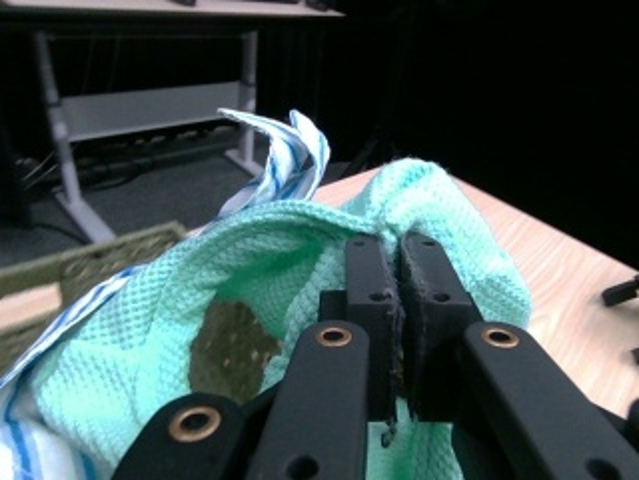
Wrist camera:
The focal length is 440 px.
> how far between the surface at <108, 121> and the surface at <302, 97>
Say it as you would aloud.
one hundred twenty-four centimetres
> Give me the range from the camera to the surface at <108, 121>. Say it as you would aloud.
one hundred sixty-four centimetres
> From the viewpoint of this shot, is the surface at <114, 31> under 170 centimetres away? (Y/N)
Y
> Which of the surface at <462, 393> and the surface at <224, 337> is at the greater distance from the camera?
the surface at <224, 337>
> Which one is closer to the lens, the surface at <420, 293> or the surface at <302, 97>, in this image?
the surface at <420, 293>
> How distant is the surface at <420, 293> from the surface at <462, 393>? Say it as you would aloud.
two centimetres
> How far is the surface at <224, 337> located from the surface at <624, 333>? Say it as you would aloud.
forty-six centimetres
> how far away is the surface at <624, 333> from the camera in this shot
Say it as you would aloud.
forty-eight centimetres
